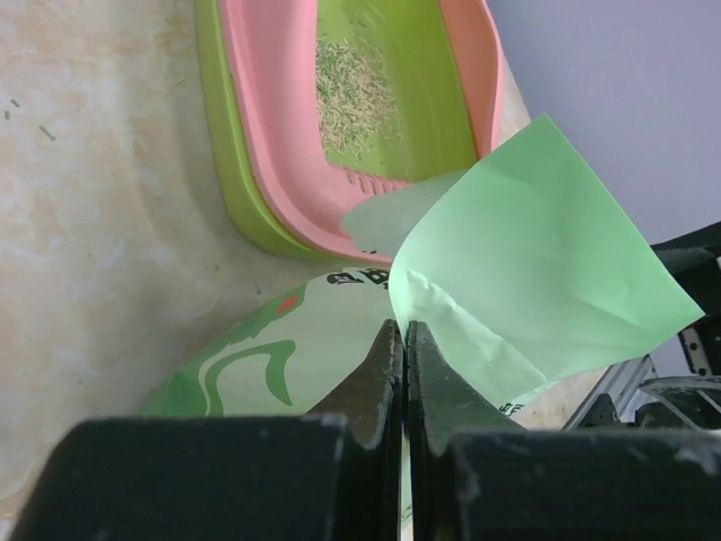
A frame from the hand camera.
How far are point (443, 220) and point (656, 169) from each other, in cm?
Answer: 80 centimetres or so.
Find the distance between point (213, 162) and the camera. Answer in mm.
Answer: It's 409 millimetres away.
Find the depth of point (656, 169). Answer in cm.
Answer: 75 centimetres.
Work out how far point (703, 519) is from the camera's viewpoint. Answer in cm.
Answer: 3 centimetres or so.
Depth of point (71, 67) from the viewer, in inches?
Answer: Depth: 14 inches.
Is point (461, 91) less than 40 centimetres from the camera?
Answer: no
